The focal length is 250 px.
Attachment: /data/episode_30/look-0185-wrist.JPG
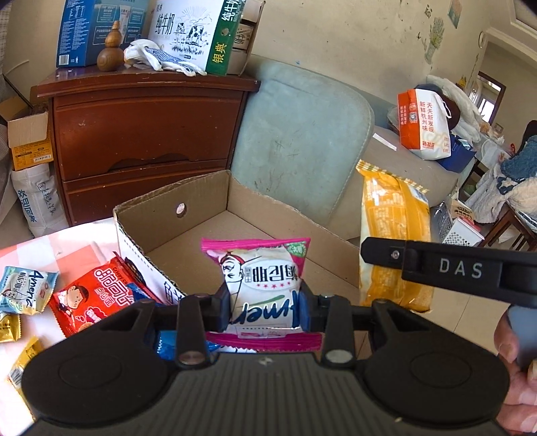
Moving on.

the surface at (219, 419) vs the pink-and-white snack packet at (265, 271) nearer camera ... The surface at (219, 419).
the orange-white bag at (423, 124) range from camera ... 99.8 cm.
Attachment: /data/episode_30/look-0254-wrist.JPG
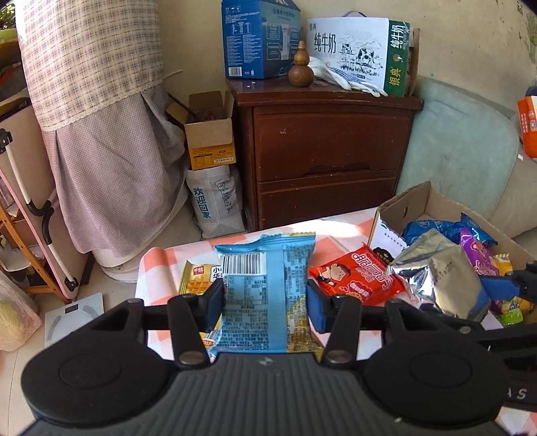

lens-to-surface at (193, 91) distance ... 77.4 cm.
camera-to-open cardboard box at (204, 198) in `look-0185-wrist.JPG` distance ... 34.1 cm.
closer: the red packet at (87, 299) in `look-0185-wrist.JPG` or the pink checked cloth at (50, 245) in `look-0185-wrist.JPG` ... The red packet.
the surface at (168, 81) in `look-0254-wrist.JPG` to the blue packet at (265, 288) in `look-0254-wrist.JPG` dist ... 87.3 cm.
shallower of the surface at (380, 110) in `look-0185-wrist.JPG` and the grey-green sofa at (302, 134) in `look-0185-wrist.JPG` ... The grey-green sofa at (302, 134) in `look-0185-wrist.JPG`.
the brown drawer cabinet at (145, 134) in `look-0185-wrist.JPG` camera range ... 46.6 cm.
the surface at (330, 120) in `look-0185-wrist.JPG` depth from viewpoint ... 40.5 cm.
